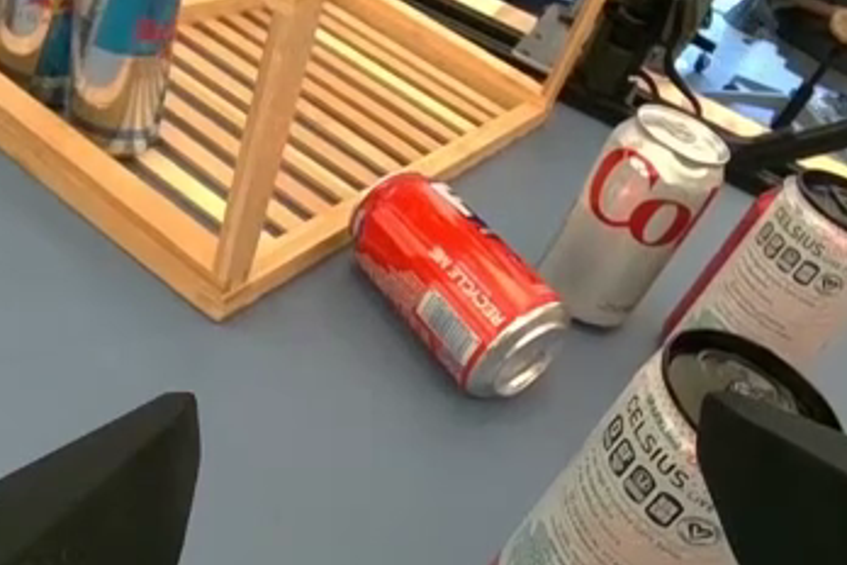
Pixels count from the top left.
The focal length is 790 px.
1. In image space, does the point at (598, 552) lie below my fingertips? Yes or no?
Yes.
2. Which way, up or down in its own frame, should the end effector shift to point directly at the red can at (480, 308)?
down
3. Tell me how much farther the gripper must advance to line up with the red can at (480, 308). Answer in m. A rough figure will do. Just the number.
0.23
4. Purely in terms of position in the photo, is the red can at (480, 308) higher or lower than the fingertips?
Higher.
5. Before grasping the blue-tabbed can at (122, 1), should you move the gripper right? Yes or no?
No.
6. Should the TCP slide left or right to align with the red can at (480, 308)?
right
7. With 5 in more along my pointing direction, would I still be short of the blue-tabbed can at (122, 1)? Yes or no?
Yes.
